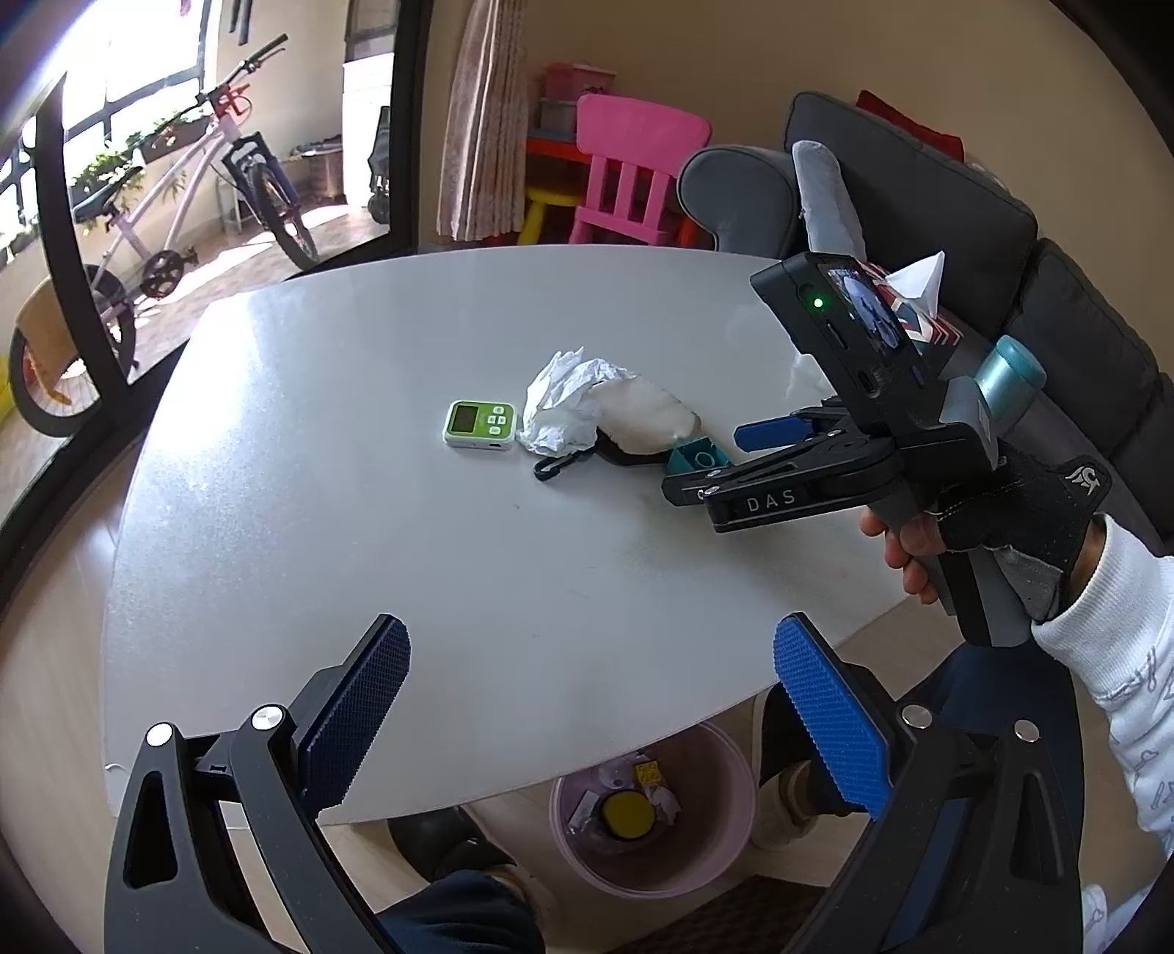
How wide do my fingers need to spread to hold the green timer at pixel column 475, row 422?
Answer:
~4.6 centimeters
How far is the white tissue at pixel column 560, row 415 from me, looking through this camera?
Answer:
~26.7 centimeters
